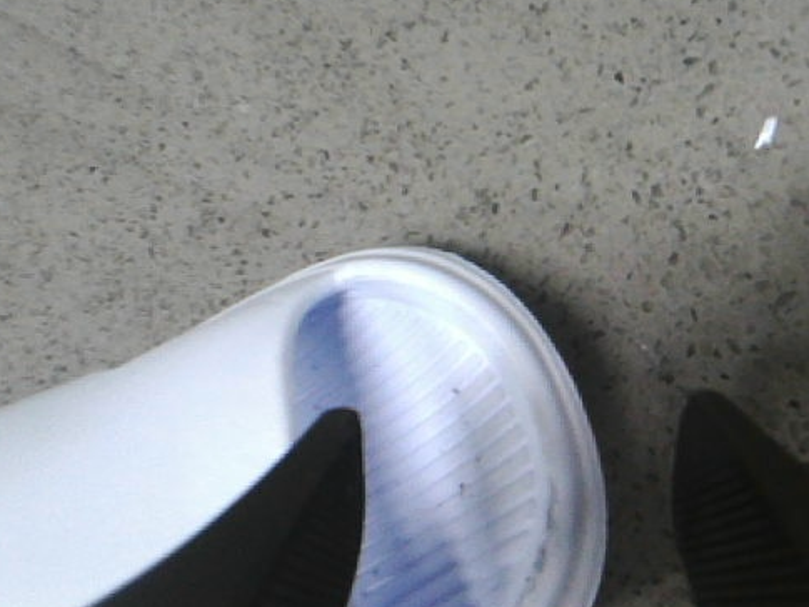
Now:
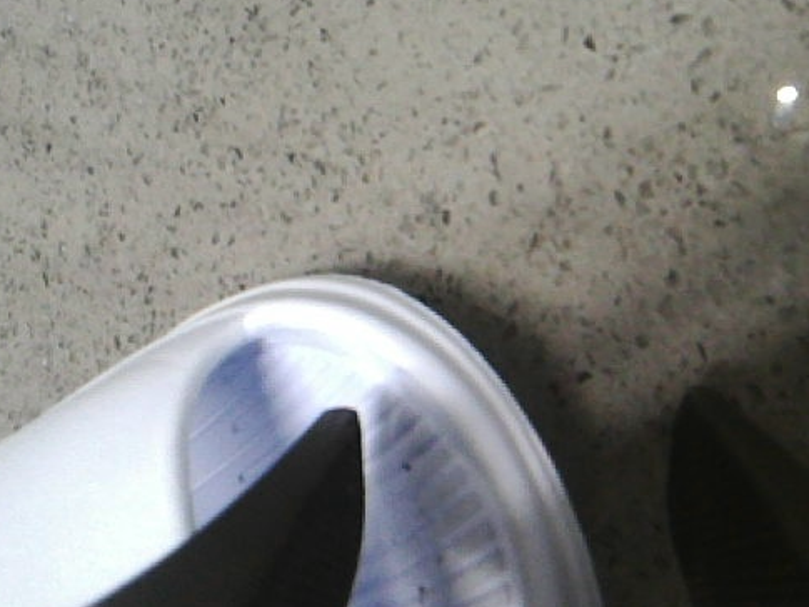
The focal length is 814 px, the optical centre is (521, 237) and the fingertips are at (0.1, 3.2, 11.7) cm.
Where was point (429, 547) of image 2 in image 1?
[470, 452]
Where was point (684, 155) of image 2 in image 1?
[689, 165]
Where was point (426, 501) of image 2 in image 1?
[470, 416]
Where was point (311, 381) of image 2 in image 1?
[382, 326]
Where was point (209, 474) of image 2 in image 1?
[298, 397]
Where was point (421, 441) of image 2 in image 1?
[469, 370]
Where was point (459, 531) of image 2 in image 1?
[496, 436]
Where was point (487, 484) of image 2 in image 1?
[522, 400]
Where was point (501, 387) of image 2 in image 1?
[539, 330]
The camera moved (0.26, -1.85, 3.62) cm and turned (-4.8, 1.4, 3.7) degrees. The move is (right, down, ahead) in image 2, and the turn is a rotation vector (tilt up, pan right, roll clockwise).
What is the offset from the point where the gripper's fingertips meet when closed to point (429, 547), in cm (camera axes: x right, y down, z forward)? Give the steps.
Same point in image 1: (470, 452)
Lens distortion: small
Corrected for the turn = (470, 452) rotated by (4.8, -1.4, -3.7) degrees = (463, 384)
Disparity in y = 384 - 547 = -163 px
Pixels from centre = 384 - 237 = 147 px
Depth = (focal length * move down - pixels from centre * move ahead) / disparity = (814 * (-1.85) - 147 * 3.62) / (-163) = (-1505.9 - 532.14) / (-163) = -2038.04 / (-163) = 12.5 cm
Right of the camera = (x - centre x) * depth / focal length = (429 - 521) * 12.5 / 814 = -1.4 cm
Down from the camera = (y - centre y) * depth / focal length = (547 - 237) * 12.5 / 814 = 4.8 cm
Offset = (right, down, depth) - fingertips = (-1.4, 4.8, 12.5) - (0.1, 3.2, 11.7) = (-1.5, 1.6, 0.8) cm
Between the fingers? maybe
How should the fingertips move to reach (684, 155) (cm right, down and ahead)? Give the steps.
Same point in image 1: (689, 165)
Lens distortion: small
Corrected for the turn = (689, 165) rotated by (4.8, -1.4, -3.7) degrees = (663, 86)
Disparity in y = 86 - 155 = -69 px
Pixels from centre = 86 - 237 = -151 px
Depth = (focal length * move down - pixels from centre * move ahead) / disparity = (814 * (-1.85) - (-151) * 3.62) / (-69) = (-1505.9 - (-546.62)) / (-69) = -959.28 / (-69) = 13.9 cm
Right of the camera = (x - centre x) * depth / focal length = (684 - 521) * 13.9 / 814 = 2.8 cm
Down from the camera = (y - centre y) * depth / focal length = (155 - 237) * 13.9 / 814 = -1.4 cm
Offset = (right, down, depth) - fingertips = (2.8, -1.4, 13.9) - (0.1, 3.2, 11.7) = (2.7, -4.6, 2.2) cm
Between the fingers? no
